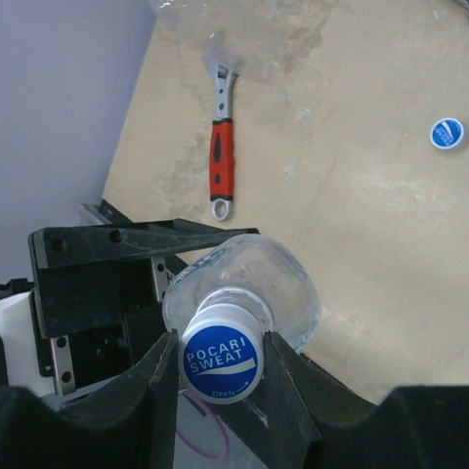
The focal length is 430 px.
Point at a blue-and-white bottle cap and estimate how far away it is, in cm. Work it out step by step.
Pixel: (220, 351)
Endpoints: (221, 303), (221, 403)
Size in pixels = 403 - 303 = 100 px
Physical size ≈ 3.1 cm
Depth = focal length * physical size / size in pixels = 430 * 3.1 / 100 = 13.3 cm
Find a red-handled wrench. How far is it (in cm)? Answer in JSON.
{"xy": [223, 77], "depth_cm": 56.4}
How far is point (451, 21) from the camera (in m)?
0.399
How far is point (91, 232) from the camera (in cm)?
24.0
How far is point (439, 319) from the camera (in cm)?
40.3
